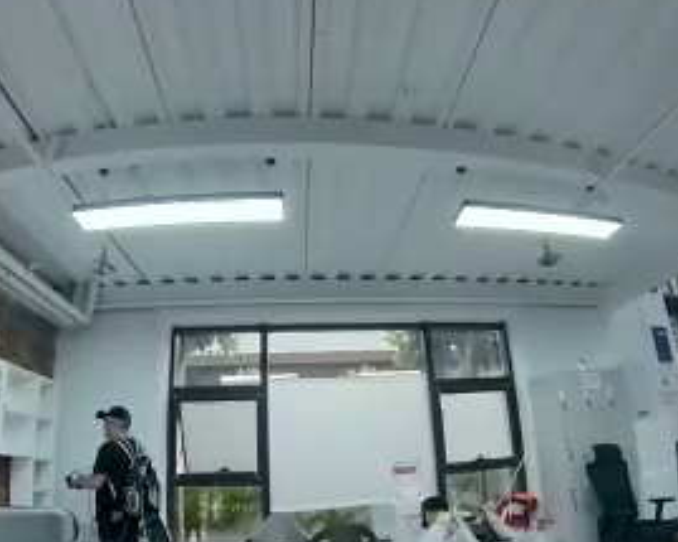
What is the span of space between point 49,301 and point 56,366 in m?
0.888

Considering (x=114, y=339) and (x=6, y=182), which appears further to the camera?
(x=114, y=339)

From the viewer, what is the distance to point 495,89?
5.939 ft

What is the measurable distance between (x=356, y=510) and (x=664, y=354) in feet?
12.671

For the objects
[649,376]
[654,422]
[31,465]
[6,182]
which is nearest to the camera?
[6,182]

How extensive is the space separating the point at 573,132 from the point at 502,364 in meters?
2.490

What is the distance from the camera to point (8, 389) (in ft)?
6.942

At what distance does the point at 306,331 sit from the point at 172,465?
180.3 centimetres

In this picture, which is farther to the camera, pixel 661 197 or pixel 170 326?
pixel 170 326

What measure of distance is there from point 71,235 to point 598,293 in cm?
505.2

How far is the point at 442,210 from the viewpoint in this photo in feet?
8.897

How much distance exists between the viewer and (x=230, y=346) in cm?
355.0

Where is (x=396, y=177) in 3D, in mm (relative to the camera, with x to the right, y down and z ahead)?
(358, -590, 2406)

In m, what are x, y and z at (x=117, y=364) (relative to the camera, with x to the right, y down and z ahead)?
(-2.100, 0.799, 3.195)

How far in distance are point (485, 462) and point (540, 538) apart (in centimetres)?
97.7

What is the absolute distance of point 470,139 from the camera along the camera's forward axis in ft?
6.567

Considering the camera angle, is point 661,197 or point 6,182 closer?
point 6,182

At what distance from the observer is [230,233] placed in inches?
111.92

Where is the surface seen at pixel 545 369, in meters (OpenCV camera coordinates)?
(2.150, 0.940, 3.535)

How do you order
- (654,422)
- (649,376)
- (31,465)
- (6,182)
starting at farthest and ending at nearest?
(649,376) → (654,422) → (31,465) → (6,182)

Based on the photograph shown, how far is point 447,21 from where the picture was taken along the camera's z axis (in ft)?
4.930

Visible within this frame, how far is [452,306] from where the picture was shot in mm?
3795

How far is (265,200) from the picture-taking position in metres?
1.961
